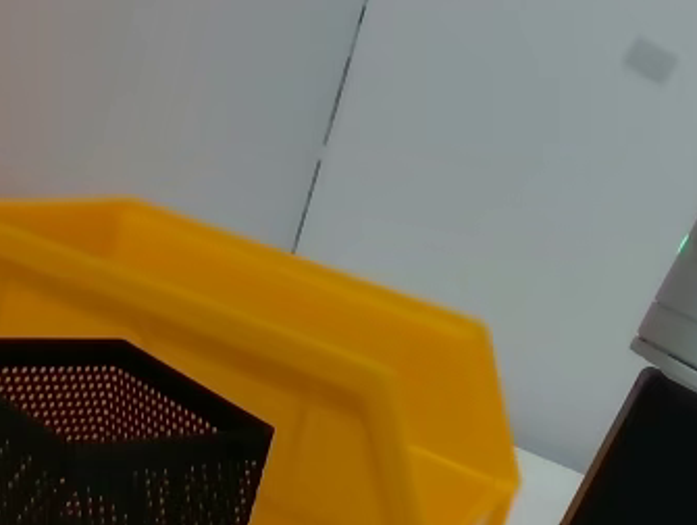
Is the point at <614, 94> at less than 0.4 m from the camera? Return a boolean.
False

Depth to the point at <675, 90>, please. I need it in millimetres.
Around 813 mm

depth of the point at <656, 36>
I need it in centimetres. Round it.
Around 81 cm

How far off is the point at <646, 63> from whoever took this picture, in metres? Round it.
Around 0.82 m

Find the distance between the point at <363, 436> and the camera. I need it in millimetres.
Around 417 mm

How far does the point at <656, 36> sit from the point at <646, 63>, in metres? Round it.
Around 0.02 m

